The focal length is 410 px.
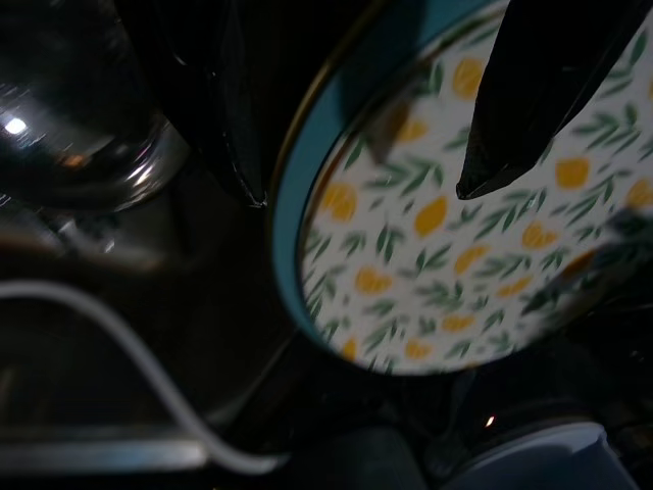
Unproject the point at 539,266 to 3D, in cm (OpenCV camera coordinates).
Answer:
(11.0, 0.8, 20.3)

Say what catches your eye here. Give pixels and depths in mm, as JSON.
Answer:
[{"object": "plate", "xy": [459, 234], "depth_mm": 174}, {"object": "shiny bowl", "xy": [62, 112], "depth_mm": 283}]

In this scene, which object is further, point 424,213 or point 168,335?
point 168,335

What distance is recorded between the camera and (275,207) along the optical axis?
0.139 m

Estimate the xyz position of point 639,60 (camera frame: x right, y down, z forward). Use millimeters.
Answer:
(110, -66, 138)

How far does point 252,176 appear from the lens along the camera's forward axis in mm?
95

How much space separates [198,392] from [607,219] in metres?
0.300

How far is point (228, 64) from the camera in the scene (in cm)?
6.9

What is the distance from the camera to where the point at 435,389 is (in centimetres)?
30.8

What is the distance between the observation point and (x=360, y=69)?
115 millimetres

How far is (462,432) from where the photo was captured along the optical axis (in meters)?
0.380

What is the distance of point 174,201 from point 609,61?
0.380 meters

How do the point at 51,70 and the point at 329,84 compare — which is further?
the point at 51,70

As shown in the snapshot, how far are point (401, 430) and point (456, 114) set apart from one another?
27.7cm

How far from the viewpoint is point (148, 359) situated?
0.321 metres

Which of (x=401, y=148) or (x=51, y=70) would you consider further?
(x=51, y=70)

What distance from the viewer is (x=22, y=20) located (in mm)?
249

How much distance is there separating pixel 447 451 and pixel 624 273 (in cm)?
25.0
